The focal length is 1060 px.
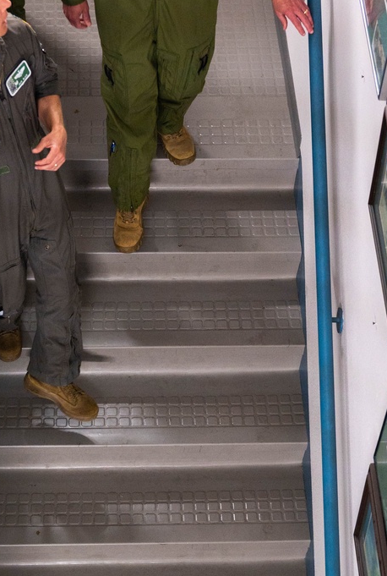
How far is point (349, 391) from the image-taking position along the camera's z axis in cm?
330

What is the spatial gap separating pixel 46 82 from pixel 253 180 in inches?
53.2

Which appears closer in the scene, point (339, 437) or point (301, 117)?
point (339, 437)

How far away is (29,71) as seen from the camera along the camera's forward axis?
125 inches

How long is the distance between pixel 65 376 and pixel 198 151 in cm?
110

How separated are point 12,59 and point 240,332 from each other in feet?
5.28

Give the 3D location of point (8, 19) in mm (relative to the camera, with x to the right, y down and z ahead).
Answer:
(-562, -810, 3135)

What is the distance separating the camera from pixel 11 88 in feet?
10.2

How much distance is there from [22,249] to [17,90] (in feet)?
2.11

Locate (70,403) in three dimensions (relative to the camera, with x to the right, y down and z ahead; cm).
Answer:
(-47, 43, 404)

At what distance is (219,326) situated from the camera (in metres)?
4.26

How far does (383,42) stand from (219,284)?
1.83m

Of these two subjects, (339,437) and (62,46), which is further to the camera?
(62,46)

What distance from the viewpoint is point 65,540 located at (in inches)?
158

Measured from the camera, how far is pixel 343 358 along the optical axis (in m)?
3.39

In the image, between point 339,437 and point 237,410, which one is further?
point 237,410

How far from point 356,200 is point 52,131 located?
941 mm

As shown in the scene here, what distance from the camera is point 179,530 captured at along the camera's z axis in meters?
4.05

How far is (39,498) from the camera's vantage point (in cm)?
409

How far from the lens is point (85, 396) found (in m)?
4.10

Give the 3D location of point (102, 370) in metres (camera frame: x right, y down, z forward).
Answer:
(-0.35, 0.32, 4.15)
